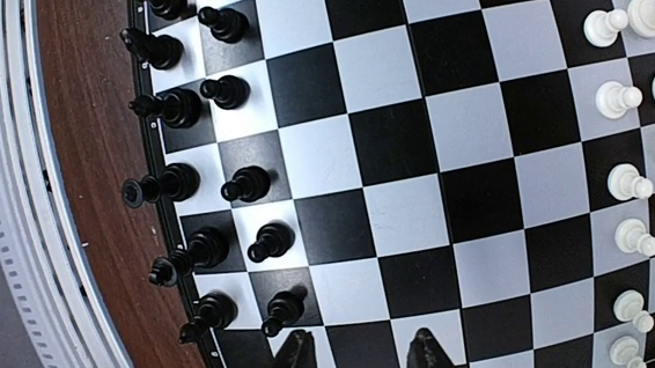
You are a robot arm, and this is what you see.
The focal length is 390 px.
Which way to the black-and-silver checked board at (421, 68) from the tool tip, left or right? Right.
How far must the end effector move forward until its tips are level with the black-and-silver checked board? 9.4 cm.
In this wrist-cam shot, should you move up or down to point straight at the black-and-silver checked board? Up.
